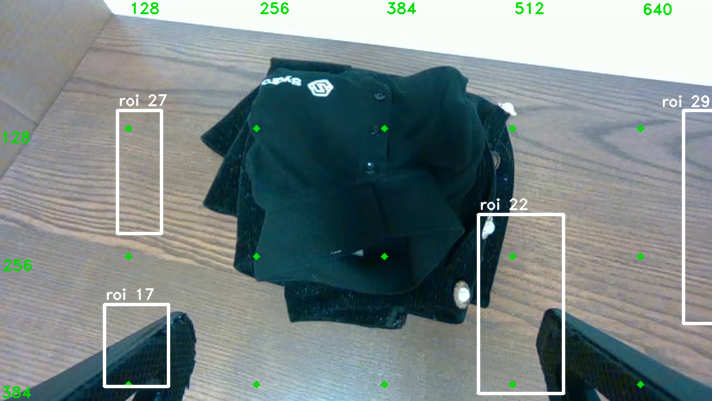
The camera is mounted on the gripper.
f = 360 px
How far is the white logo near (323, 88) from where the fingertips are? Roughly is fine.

The gap from the gripper tips to the white logo near (323, 88) is around 298 mm.

